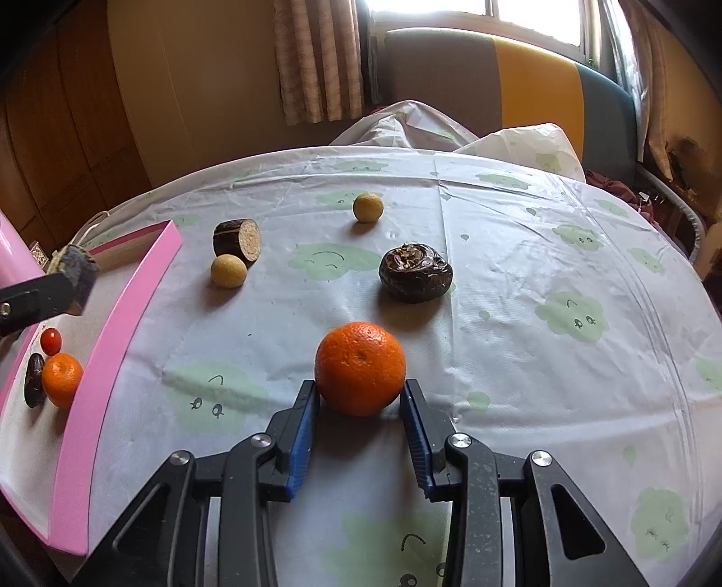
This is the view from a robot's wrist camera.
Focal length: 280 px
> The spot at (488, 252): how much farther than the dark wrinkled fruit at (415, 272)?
1.6 inches
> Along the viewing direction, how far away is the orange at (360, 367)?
4.0 inches
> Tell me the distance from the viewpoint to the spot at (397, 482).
3.8 inches
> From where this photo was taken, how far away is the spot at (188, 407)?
4.9 inches
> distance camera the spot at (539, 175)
11.7 inches
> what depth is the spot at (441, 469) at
2.7 inches
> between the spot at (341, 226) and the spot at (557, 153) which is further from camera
the spot at (557, 153)
